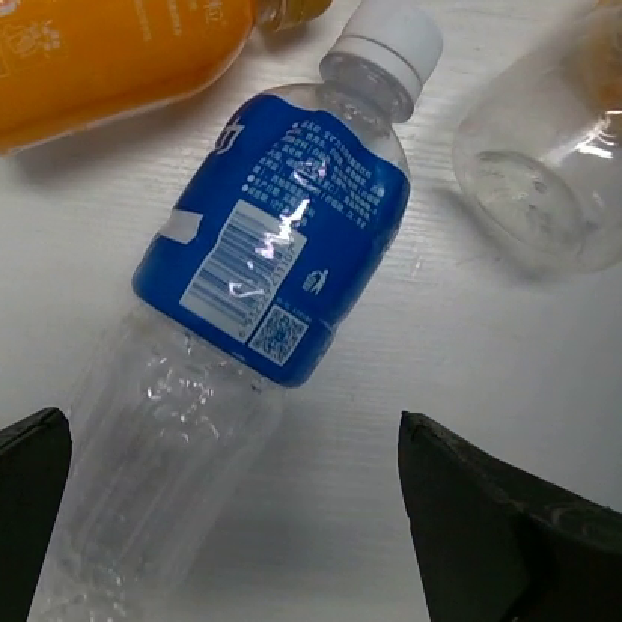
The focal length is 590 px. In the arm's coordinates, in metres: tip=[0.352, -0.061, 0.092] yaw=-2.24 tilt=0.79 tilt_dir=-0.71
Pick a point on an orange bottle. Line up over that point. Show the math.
Orange bottle: pixel (98, 51)
Spot straight below the gripper: (231, 385)
Offset right in the image ≈ -0.034 m
Offset up in the image ≈ 0.095 m
Image right, in the arm's axes = (cos(yaw), sin(yaw)) = (cos(-2.24), sin(-2.24)) = (-0.620, -0.784)
Image up, in the arm's axes = (-sin(yaw), cos(yaw)) = (0.784, -0.620)
Move = offset right × image right + offset up × image up = -0.034 × (-0.620, -0.784) + 0.095 × (0.784, -0.620) = (0.096, -0.032) m
Goal = tip + move = (0.352, -0.061) + (0.096, -0.032) = (0.448, -0.093) m
Length of the move = √(0.096² + (-0.032)²) = 0.101 m
Lined up to begin with (within 0.02 m)? 0.101 ≥ 0.02, so no
